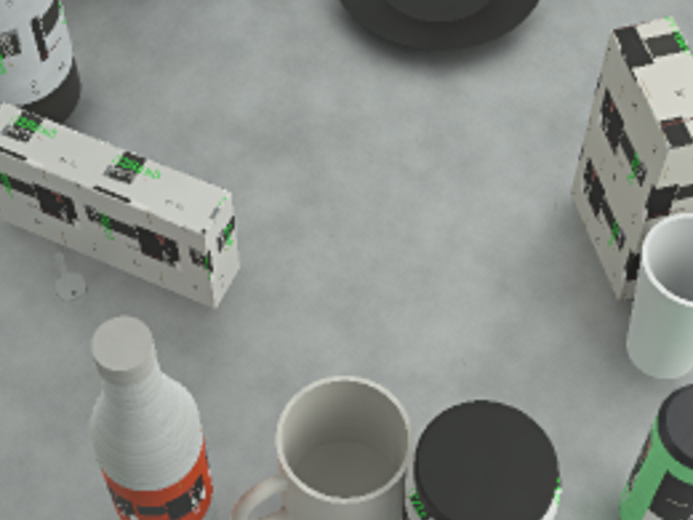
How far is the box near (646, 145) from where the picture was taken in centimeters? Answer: 84.2
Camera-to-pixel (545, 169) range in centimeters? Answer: 101.8
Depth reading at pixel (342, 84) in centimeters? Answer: 105.8
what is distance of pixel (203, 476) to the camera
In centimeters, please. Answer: 80.4
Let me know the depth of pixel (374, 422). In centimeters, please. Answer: 86.6
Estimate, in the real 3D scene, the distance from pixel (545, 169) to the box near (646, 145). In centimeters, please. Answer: 18.0
